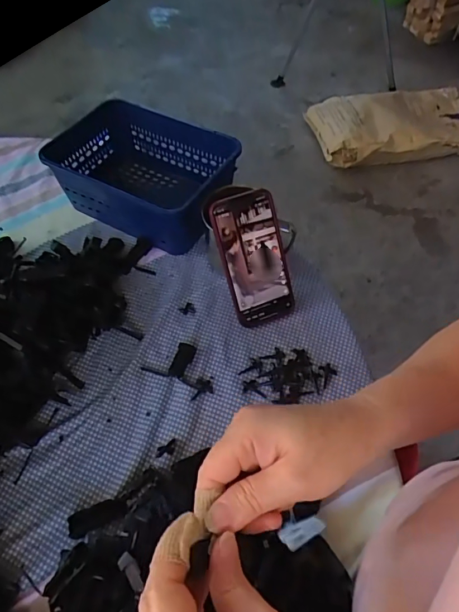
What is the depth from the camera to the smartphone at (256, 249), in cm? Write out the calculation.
Opposite edges: (235, 194), (273, 318)
Actual size across the line of sight ≈ 15.7 cm
Size in pixels = √((273 − 235)² + (318 − 194)²) = 130 px
Focal length ≈ 450 px
Distance from the camera = focal length × actual size ÷ size in pixels = 450 × 15.7 ÷ 130 = 54.3 cm
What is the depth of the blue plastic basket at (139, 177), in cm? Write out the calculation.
Opposite edges: (38, 154), (203, 230)
Actual size across the line of sight ≈ 26.7 cm
Size in pixels = √((203 − 38)² + (230 − 154)²) = 182 px
Distance from the camera = focal length × actual size ÷ size in pixels = 450 × 26.7 ÷ 182 = 66.0 cm
